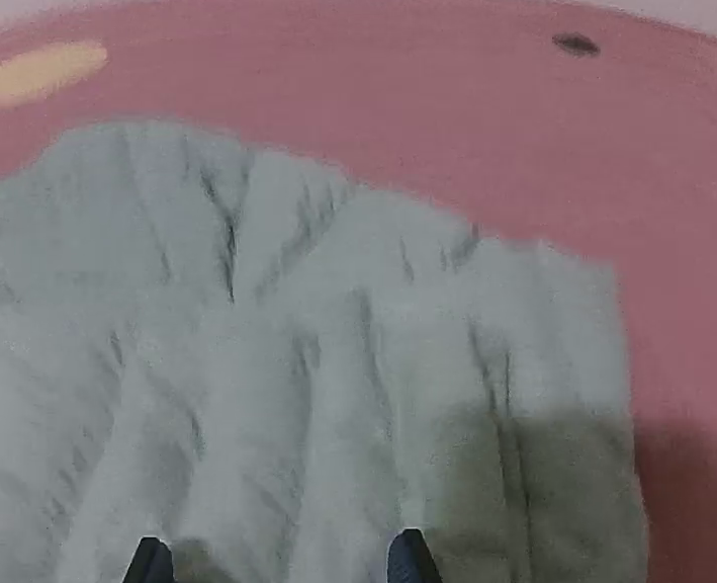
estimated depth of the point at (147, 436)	14.7 centimeters
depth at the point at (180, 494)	13.5 centimeters
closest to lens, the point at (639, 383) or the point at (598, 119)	The point at (639, 383)
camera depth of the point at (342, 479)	13.9 centimeters
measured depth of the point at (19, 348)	17.0 centimeters
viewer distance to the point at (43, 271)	20.6 centimeters
